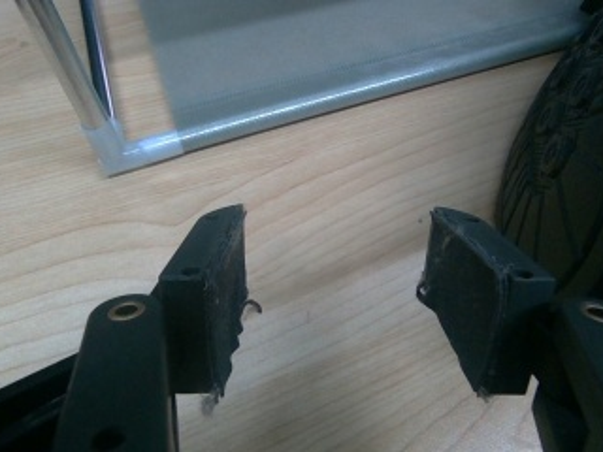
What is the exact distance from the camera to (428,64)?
0.715ft

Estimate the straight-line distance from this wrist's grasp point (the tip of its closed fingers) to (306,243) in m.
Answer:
0.056

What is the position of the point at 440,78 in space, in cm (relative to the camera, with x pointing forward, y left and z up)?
(21.8, -7.4, 7.9)

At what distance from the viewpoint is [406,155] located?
7.58 inches

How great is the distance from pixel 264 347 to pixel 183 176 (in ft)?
0.287

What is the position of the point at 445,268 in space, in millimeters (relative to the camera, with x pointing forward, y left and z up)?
(97, -34, -10)

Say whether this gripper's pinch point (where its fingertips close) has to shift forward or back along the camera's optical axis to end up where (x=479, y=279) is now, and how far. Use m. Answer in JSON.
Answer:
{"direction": "back", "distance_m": 0.030}

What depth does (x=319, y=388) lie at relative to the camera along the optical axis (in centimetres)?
13.8

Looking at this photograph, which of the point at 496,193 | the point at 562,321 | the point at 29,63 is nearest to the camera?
the point at 562,321

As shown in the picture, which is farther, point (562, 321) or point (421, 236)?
point (421, 236)

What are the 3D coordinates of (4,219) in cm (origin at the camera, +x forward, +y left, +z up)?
(17.4, 12.7, 0.3)

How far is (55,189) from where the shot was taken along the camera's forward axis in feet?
0.598

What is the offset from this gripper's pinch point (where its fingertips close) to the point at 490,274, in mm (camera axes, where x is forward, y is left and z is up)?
(-34, -26, -7)

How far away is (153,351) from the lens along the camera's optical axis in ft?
0.199

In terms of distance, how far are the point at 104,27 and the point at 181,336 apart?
9.45 inches

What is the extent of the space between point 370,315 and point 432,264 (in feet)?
0.169

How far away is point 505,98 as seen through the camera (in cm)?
21.3

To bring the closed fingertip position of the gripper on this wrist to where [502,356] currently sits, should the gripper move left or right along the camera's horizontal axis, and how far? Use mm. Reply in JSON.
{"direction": "right", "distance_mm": 28}

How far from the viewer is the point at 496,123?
20.4 cm

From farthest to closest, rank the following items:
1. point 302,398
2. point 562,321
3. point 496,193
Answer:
point 496,193 > point 302,398 > point 562,321

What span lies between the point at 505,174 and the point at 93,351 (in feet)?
0.566

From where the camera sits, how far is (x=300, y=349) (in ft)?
0.475

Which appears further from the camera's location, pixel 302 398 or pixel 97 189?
pixel 97 189

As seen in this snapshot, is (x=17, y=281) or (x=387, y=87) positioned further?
(x=387, y=87)

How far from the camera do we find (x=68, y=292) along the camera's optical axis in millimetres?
156

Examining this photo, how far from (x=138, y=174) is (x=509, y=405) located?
17.4 cm
